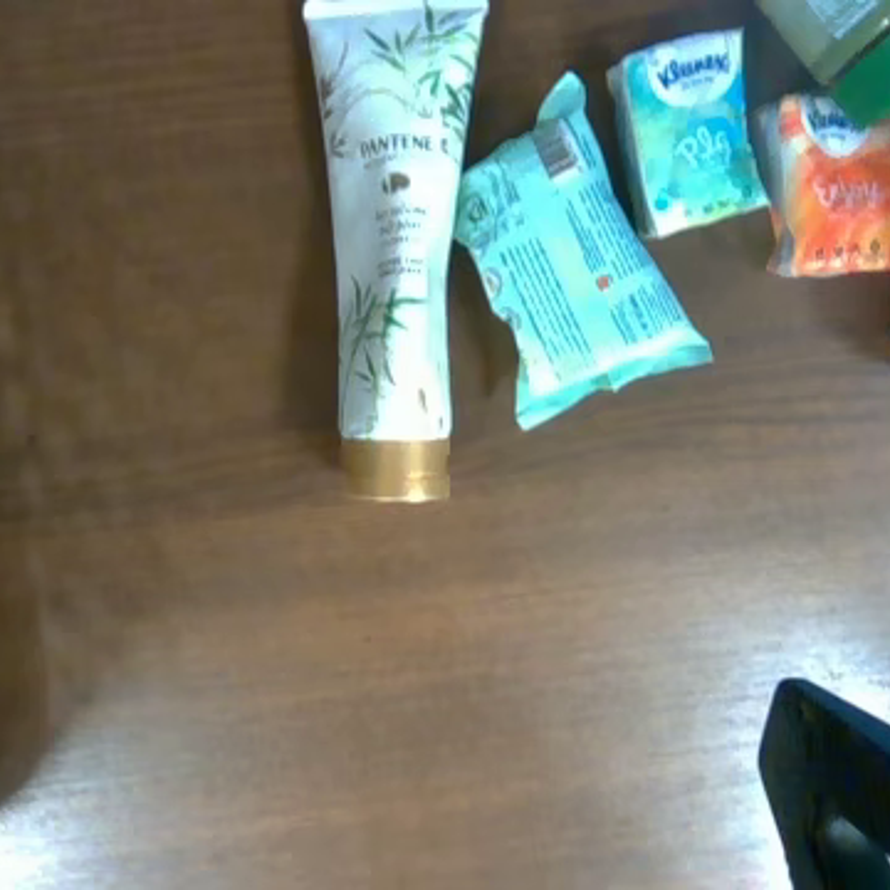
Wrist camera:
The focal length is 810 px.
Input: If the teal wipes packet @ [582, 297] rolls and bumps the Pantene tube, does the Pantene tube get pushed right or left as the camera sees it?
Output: left
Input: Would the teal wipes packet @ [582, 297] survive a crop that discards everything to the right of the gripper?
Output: no
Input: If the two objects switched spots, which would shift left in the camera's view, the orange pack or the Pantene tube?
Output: the orange pack
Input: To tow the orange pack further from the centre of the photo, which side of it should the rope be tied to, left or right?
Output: right
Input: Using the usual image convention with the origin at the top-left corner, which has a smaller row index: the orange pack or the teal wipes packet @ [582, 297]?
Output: the orange pack
